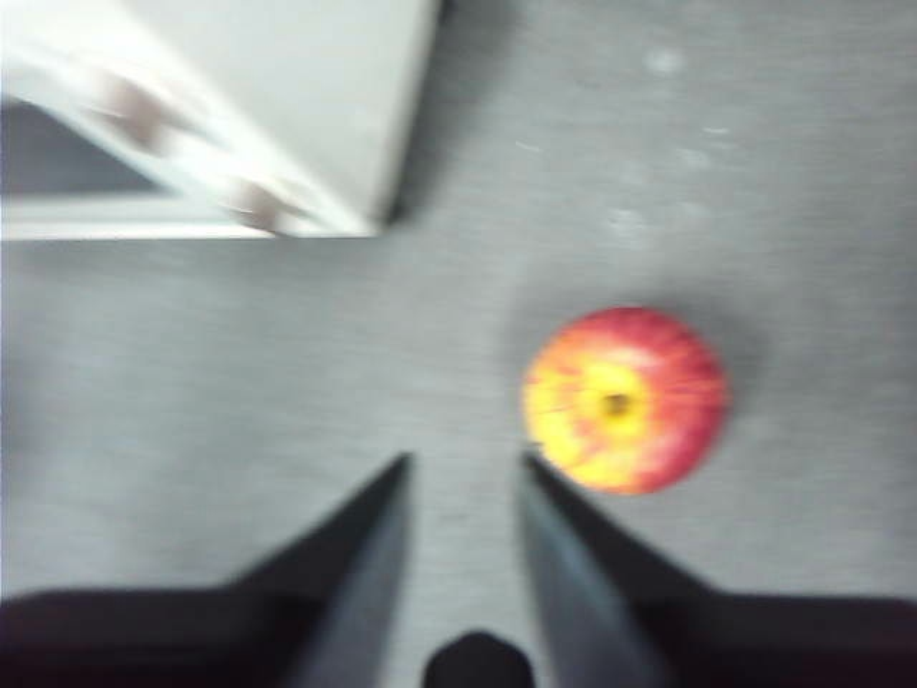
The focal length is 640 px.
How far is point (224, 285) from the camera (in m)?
0.405
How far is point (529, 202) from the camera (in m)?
0.346
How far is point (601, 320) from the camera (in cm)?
25.8
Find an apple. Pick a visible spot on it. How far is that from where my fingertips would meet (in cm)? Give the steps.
Where the fingertips would meet: at (469, 466), depth: about 13.4 cm
Apple: at (625, 393), depth: about 24.6 cm
Ahead = object depth - fingertip depth = 24.6 - 13.4 = 11.2 cm
Right of the fingertips: about 5.9 cm
Down from the fingertips: about -0.6 cm
Total distance = sqrt(ahead^2 + right^2 + down^2) = sqrt(11.2^2 + 5.9^2 + (-0.6)^2) = 12.7 cm
